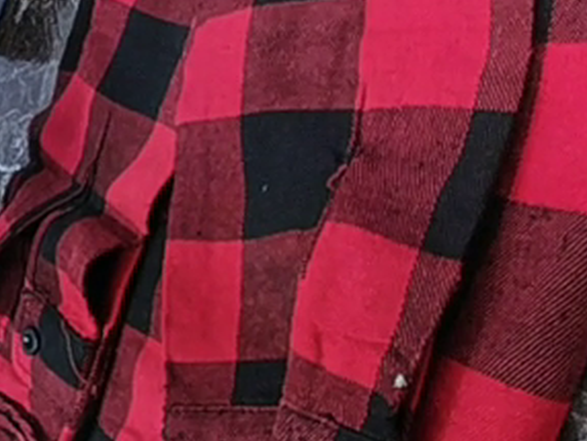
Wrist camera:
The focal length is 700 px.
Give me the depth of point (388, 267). Close to 0.159 m.
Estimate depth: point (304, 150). About 0.195 m from the camera.
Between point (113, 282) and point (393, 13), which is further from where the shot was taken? Point (113, 282) is deeper.
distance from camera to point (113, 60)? Looks like 0.273 m.
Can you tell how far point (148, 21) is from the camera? 0.265 m from the camera.
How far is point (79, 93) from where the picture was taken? Estimated at 0.284 m.
